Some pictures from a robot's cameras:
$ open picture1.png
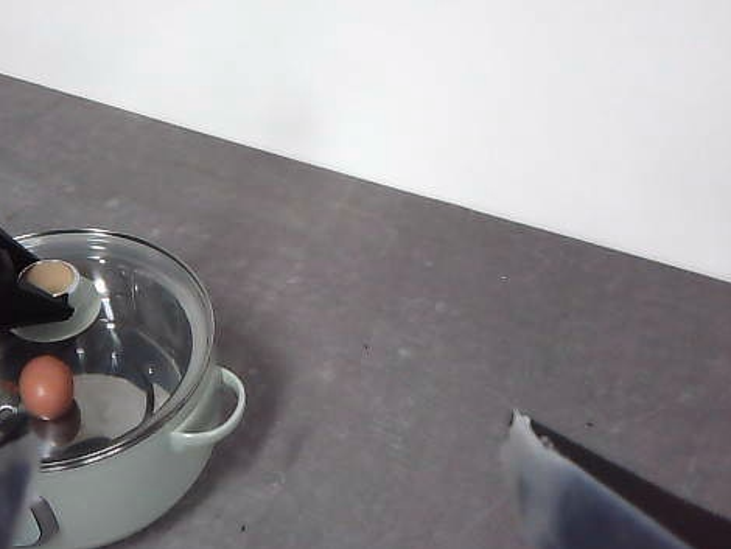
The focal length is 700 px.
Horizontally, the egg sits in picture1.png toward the left.
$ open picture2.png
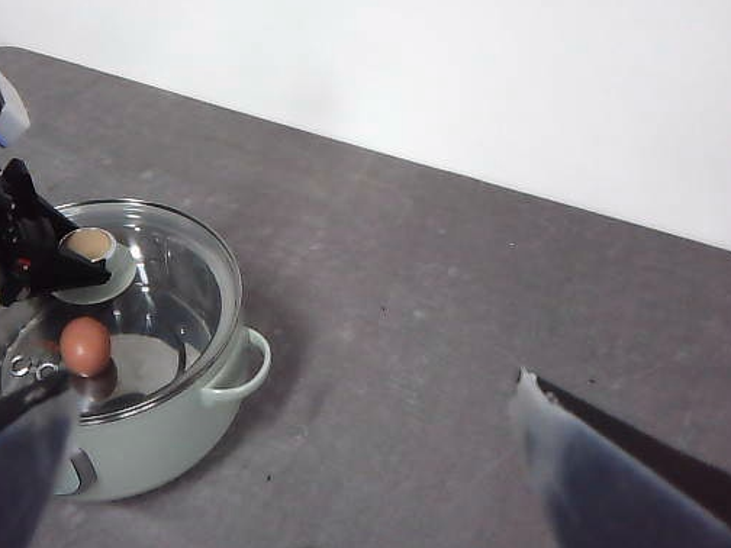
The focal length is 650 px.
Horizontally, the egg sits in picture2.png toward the left.
